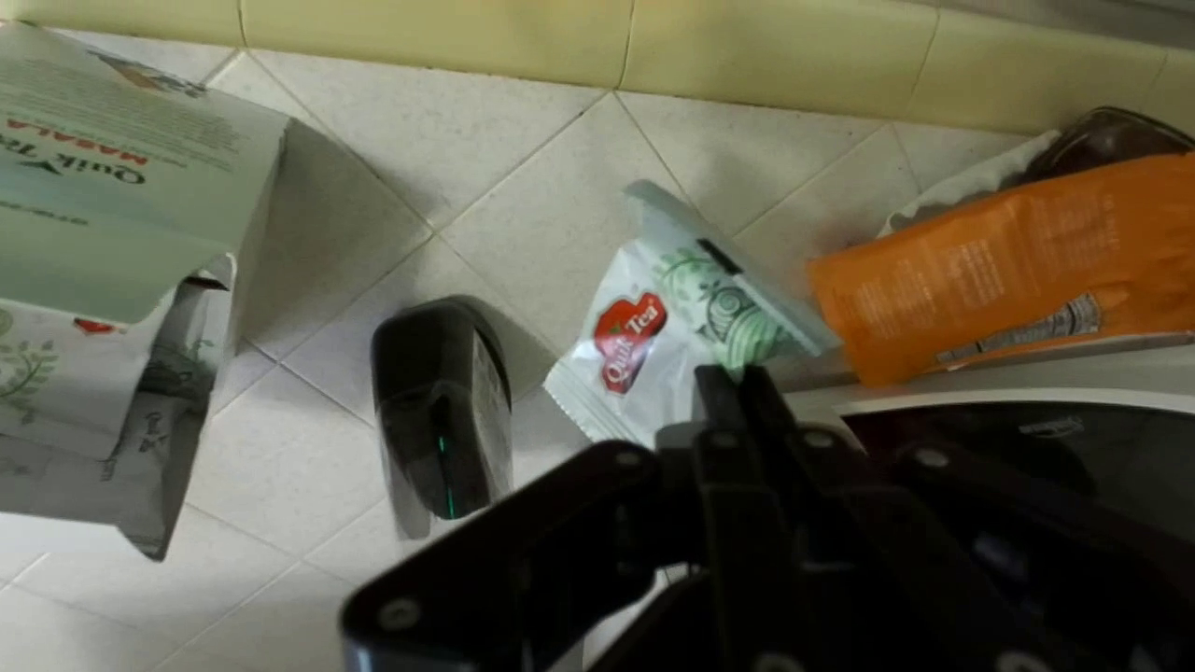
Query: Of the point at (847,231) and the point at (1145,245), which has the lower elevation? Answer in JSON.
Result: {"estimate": "point at (847,231)"}
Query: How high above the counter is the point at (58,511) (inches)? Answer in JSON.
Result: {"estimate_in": 4.5}
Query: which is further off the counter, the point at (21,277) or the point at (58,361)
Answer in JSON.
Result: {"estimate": "point at (21,277)"}
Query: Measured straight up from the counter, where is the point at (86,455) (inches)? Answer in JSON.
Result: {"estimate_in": 3.9}
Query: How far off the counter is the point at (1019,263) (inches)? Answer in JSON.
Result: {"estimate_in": 2.9}
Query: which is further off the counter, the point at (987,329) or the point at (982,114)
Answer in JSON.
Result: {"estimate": "point at (987,329)"}
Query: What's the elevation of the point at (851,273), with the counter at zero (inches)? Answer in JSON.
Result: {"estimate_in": 1.5}
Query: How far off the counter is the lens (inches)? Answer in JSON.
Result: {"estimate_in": 12.5}
